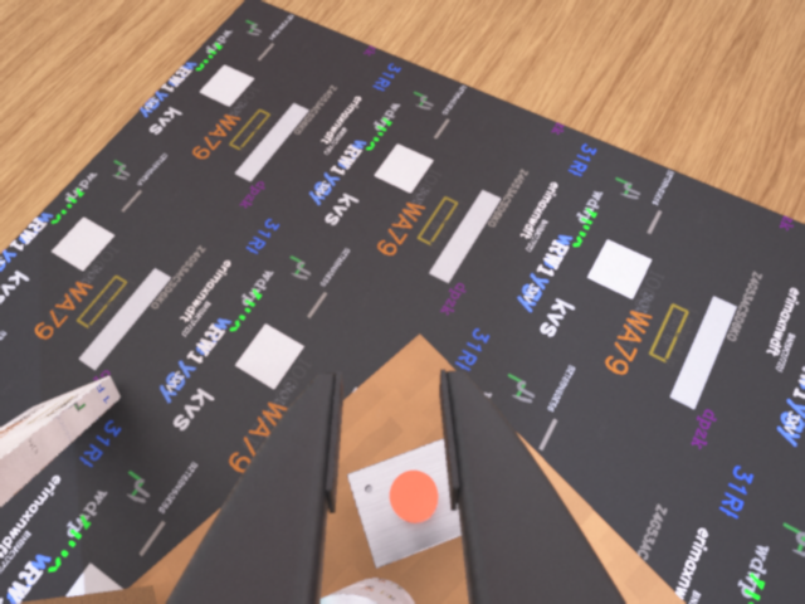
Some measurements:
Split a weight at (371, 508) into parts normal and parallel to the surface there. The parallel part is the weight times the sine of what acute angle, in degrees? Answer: 0 degrees
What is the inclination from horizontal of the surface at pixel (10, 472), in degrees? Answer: 90 degrees
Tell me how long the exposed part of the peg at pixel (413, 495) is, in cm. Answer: 2 cm
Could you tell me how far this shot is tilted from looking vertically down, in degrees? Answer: 24 degrees
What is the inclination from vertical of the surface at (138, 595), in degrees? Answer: 0 degrees
